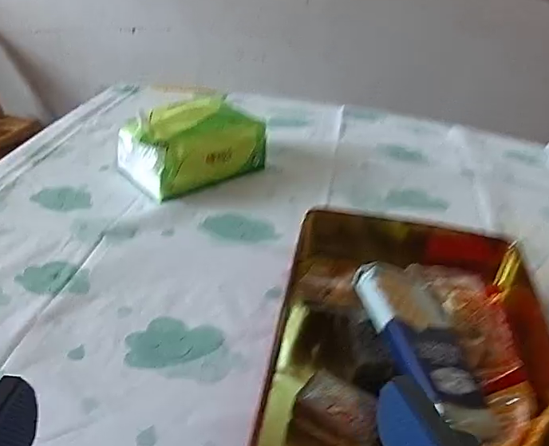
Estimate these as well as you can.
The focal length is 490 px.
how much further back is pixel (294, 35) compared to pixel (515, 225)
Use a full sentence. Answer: Along the depth axis, pixel (294, 35) lies beyond pixel (515, 225) by 834 millimeters.
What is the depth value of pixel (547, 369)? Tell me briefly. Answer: Looking through the camera, pixel (547, 369) is about 268 millimeters away.
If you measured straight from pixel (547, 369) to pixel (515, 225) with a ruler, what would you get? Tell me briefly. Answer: The distance from pixel (547, 369) to pixel (515, 225) is 246 millimeters.
